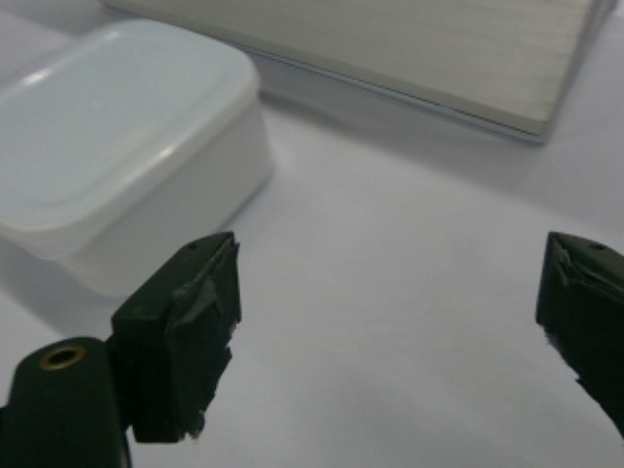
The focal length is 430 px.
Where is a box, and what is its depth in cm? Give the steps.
Position in the image: (94, 137)
Edges: (3, 233), (246, 57)
Size in the image = sqrt((246 - 3)**2 + (233 - 57)**2) = 300 px
Actual size ~ 12.1 cm
Depth = focal length * actual size / size in the image = 430 * 12.1 / 300 = 17.3 cm
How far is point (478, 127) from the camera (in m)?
0.250
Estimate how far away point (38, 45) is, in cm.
34.6
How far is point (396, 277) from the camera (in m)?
0.197
